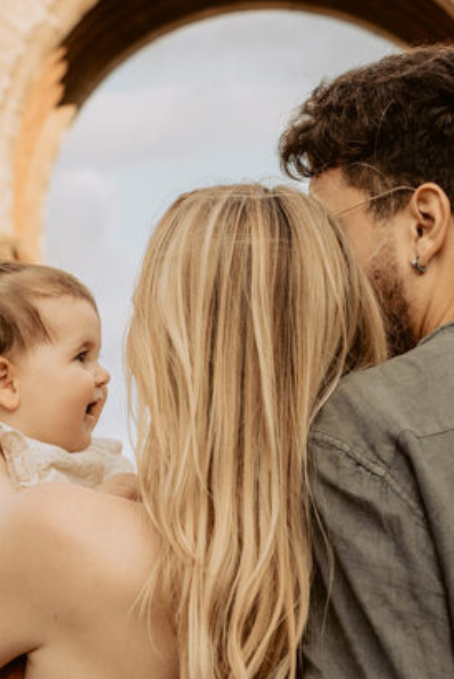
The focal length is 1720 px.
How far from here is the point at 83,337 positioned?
284cm

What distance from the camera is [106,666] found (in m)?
2.01

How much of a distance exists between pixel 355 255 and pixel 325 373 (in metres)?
0.17

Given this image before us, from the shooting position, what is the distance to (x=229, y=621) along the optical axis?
1.90m

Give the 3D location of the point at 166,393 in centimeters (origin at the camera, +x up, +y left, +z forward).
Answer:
(-6, 7, 199)

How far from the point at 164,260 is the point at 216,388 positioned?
164mm

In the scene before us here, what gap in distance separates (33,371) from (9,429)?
0.13 m

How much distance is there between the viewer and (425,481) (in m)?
1.83

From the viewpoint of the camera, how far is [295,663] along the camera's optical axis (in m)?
1.92

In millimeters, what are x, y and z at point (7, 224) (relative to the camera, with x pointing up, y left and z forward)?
(1264, 2410, 18987)

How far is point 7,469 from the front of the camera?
271 cm

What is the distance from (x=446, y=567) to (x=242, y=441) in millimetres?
276

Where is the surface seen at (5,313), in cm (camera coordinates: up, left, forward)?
(4, 36, 281)

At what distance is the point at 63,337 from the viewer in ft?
9.22

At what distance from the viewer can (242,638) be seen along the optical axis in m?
1.89

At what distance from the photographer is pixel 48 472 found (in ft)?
8.87

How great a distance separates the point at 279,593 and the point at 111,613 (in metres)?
0.22
